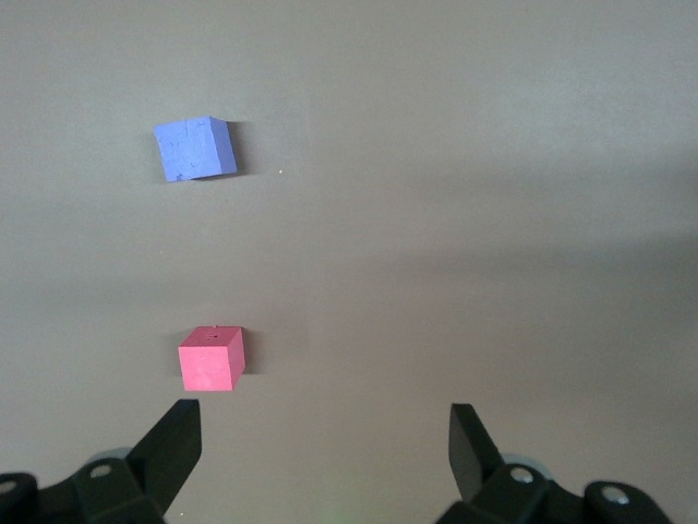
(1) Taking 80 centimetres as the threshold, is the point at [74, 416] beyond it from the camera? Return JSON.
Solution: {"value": false}
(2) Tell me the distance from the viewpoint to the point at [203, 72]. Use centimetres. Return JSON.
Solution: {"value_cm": 47.7}
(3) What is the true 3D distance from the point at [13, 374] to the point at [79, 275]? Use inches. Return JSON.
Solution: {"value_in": 7.3}
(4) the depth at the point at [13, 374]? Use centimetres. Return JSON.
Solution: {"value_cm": 58.3}
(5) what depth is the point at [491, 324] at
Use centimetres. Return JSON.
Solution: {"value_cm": 54.4}
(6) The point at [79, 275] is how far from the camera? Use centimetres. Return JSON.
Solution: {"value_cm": 54.4}
